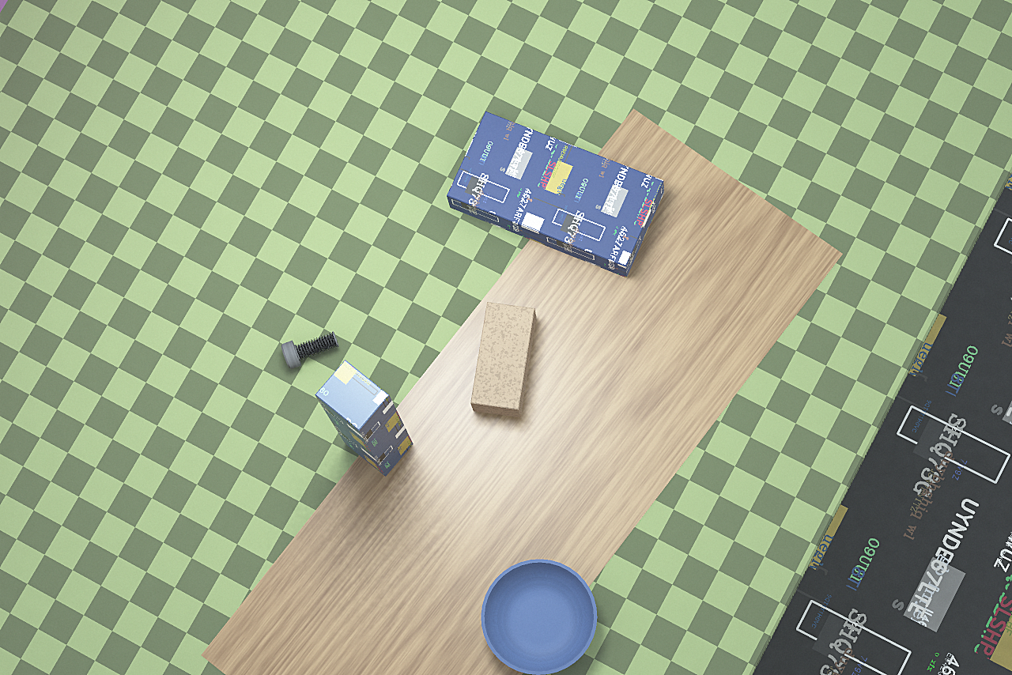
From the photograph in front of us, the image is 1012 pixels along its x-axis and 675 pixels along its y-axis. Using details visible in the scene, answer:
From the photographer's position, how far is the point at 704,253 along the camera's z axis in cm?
220.4

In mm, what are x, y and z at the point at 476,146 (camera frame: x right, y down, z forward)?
(-27, -177, 2207)

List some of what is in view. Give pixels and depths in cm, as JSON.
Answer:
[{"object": "bolt", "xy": [307, 348], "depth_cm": 218.8}]

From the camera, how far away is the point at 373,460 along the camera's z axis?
2118mm

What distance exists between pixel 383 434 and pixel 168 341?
27.3 cm

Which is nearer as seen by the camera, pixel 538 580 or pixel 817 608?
pixel 538 580

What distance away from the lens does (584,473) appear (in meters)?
2.158

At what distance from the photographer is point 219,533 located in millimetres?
2167

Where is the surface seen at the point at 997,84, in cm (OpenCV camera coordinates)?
(46.0, -23.6, 222.7)

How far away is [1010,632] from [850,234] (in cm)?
73.3

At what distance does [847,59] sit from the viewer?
2244 millimetres

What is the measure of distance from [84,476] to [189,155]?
1.056 ft

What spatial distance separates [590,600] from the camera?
2.103 m

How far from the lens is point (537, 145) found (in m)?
2.203

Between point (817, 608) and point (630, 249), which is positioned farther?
point (817, 608)

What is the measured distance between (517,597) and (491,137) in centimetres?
42.6

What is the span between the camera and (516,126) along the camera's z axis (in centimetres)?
221.0

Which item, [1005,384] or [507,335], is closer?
[507,335]
